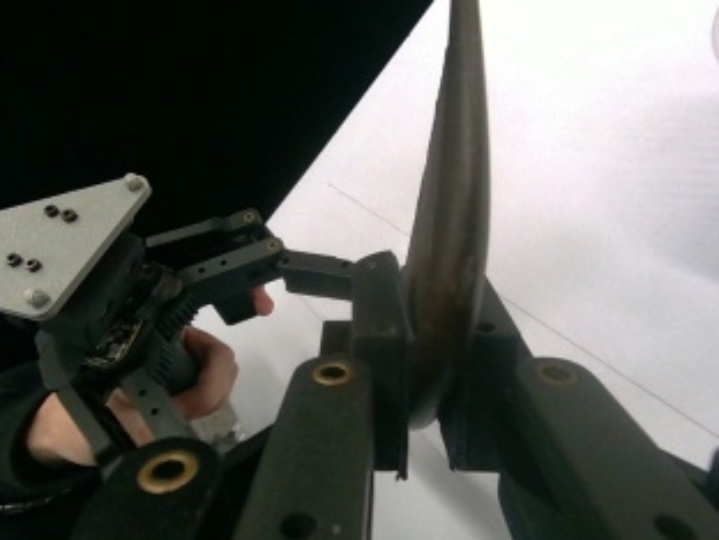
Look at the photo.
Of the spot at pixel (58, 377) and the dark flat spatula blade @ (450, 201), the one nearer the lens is the dark flat spatula blade @ (450, 201).
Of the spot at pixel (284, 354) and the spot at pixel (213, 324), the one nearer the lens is the spot at pixel (284, 354).
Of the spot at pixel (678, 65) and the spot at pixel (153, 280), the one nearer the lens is the spot at pixel (153, 280).
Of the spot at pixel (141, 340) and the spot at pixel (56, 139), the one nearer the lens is the spot at pixel (141, 340).
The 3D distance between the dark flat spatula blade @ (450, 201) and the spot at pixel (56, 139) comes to 104.9 centimeters.
